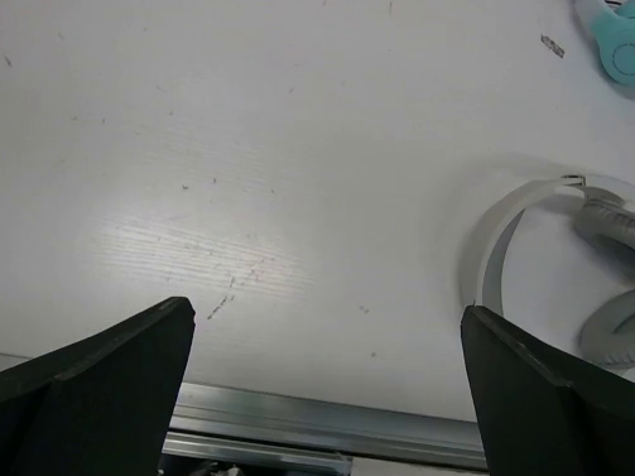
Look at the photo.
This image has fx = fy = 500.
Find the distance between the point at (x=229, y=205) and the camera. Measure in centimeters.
44.3 centimetres

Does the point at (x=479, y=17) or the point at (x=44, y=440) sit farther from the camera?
The point at (x=479, y=17)

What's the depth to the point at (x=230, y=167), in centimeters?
44.9 centimetres

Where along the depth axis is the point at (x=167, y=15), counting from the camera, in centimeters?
46.4 centimetres

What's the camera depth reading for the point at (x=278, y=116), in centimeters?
46.1 centimetres

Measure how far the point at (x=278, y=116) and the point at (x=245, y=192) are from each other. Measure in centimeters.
7.7 centimetres

